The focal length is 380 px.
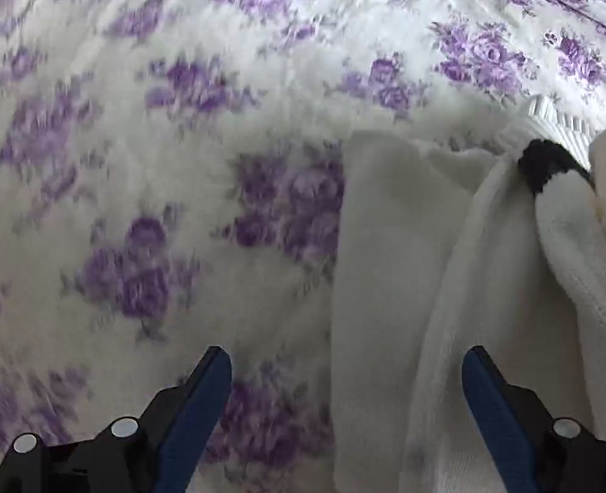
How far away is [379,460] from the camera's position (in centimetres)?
9.8

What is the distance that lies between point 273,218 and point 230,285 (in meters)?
0.04

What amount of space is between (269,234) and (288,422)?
7.7 centimetres

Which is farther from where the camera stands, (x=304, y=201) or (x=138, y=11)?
(x=138, y=11)

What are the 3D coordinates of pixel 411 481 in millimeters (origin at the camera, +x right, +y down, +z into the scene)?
(29, 68, 89)

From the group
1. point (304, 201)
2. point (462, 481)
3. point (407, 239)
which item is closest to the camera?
point (462, 481)

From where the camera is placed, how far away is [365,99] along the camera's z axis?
19.3 cm

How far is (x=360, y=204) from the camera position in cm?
14.2

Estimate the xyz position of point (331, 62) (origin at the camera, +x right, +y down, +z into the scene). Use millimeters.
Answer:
(14, -107, 200)

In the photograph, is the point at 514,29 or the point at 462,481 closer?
the point at 462,481

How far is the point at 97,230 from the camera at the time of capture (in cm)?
14.5

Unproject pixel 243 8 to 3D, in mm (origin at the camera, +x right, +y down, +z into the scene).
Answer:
(-42, -150, 202)

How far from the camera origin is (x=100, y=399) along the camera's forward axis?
0.12 meters

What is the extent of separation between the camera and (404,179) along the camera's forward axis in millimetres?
145

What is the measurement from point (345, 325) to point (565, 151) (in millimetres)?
116

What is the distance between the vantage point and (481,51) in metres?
0.21

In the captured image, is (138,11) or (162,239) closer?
(162,239)

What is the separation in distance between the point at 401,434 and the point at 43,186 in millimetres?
187

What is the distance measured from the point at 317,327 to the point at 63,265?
0.11 metres

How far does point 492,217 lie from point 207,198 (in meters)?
0.12

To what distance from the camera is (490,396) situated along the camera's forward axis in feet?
0.26

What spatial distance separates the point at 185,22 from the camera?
192 millimetres

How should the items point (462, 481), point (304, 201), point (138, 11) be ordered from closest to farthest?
point (462, 481), point (304, 201), point (138, 11)
